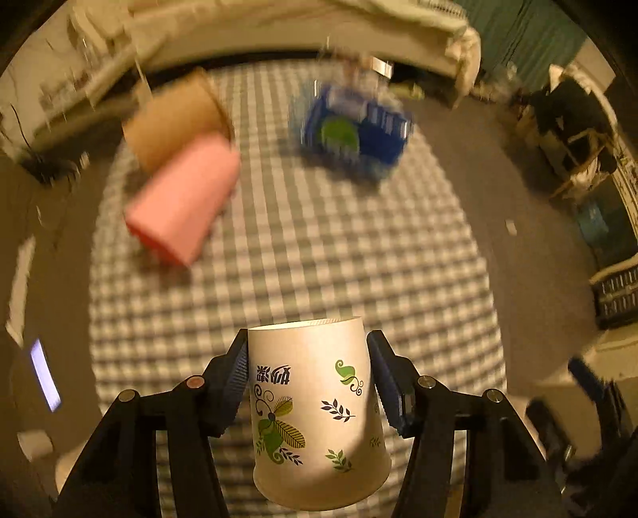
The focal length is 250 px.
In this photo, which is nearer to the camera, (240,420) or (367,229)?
(240,420)

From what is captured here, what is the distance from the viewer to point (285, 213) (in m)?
0.209

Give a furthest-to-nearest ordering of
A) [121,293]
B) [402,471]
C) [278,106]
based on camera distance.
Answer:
[278,106] > [121,293] > [402,471]

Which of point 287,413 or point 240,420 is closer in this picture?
point 287,413

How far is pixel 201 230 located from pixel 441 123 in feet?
4.799

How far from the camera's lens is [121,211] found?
195 mm

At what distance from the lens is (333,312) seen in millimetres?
187

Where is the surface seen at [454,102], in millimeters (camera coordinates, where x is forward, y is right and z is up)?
(1073, 920, 1087)

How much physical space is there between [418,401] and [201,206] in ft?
0.564

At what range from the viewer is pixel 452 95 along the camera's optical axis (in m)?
1.053

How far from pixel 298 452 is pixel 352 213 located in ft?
0.626

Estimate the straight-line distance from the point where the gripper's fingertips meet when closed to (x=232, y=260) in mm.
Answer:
99

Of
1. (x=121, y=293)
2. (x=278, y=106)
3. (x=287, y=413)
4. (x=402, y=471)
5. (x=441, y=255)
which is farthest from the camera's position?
(x=278, y=106)

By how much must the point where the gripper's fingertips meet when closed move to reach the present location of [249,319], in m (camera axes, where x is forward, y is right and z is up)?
(0.049, -0.045, -0.001)

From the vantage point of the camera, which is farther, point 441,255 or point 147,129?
point 441,255

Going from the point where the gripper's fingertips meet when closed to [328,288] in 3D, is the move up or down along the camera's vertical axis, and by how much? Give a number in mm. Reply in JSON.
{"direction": "up", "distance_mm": 23}

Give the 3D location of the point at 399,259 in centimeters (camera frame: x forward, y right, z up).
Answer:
(20.4, 7.8, 1.1)

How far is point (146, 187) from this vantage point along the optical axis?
20.6 cm

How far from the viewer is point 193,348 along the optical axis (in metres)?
0.169

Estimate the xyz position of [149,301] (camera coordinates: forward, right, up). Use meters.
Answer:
(0.175, -0.136, -0.024)

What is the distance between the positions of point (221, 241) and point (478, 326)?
249 millimetres

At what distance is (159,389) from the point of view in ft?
0.507

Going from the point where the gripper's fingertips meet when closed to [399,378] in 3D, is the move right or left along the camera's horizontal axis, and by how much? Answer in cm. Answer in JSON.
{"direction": "right", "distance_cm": 3.1}

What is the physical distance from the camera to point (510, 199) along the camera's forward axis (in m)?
0.935

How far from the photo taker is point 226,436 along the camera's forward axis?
14.9 cm

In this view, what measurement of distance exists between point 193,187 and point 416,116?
1.355m

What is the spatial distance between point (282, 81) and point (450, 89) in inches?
59.54
